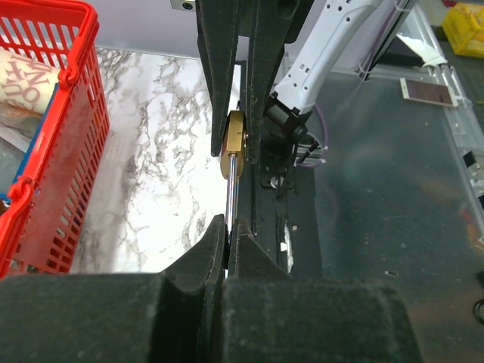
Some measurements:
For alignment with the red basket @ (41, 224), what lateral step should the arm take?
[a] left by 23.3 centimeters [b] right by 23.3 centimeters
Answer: [a] left by 23.3 centimeters
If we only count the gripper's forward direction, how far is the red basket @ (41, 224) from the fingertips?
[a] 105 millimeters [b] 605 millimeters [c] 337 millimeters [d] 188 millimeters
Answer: [a] 105 millimeters
